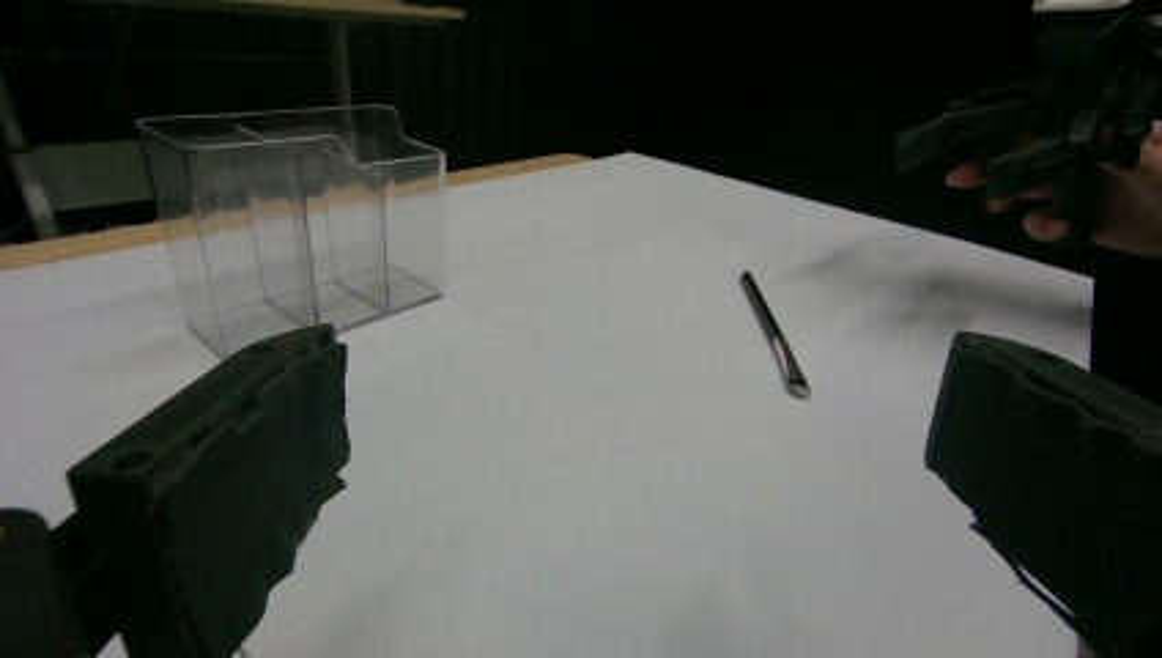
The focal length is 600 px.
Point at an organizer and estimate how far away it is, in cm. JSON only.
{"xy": [300, 190], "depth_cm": 26.4}
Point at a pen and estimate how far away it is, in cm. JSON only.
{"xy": [796, 382], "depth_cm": 31.0}
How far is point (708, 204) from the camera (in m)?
0.599
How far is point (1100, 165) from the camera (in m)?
0.379
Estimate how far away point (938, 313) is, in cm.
41.8
